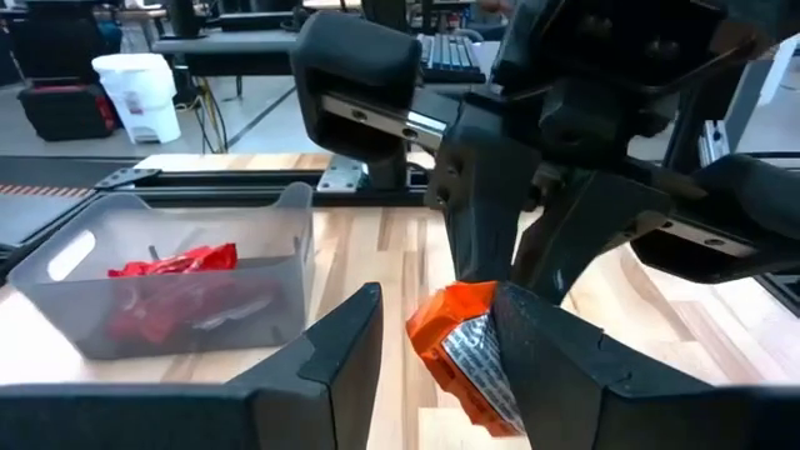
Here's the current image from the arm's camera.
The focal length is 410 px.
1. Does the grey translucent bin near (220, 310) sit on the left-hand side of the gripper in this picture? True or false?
True.
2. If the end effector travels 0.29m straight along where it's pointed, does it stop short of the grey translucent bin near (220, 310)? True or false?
False.
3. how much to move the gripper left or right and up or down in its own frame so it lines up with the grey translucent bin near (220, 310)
0.144m left; 0.101m down.
